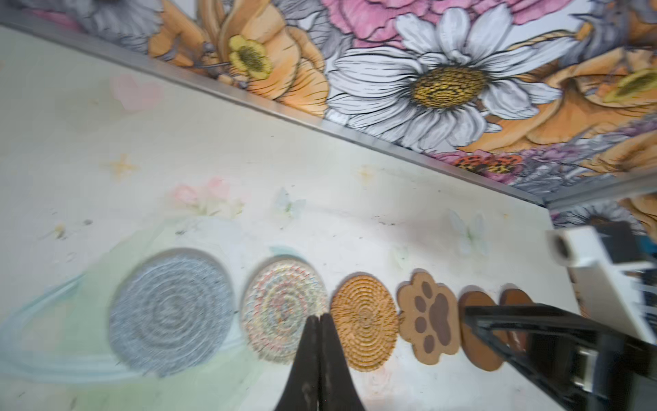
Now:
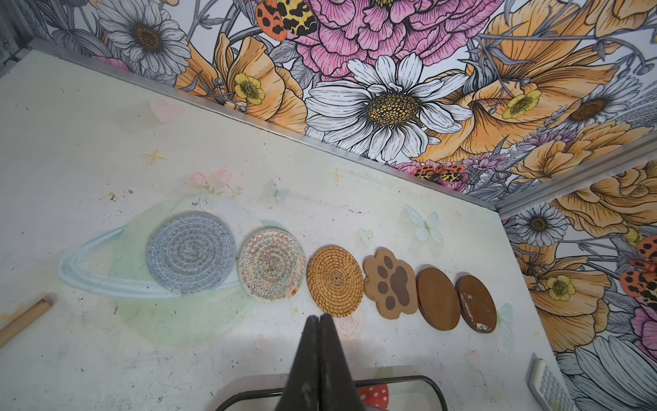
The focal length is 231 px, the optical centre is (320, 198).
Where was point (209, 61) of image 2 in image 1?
[191, 16]
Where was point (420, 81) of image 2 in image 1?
[500, 49]
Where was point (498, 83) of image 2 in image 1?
[618, 52]
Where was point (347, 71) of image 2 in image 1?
[393, 33]
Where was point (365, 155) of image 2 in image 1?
[398, 143]
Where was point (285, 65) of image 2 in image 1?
[302, 23]
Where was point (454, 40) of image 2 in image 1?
out of view
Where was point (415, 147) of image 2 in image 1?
[465, 135]
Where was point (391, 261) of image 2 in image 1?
[430, 287]
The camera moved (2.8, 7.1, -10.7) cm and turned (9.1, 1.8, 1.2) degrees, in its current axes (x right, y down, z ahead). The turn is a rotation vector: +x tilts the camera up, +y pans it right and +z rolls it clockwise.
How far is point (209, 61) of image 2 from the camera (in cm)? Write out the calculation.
In image 1: (191, 16)
Lens distortion: small, but non-square pixels can throw off triangulation
Depth by eye ≈ 40.8 cm
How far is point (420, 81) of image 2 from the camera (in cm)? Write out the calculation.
In image 1: (500, 49)
Lens distortion: small, but non-square pixels can throw off triangulation
Depth by eye ≈ 42.9 cm
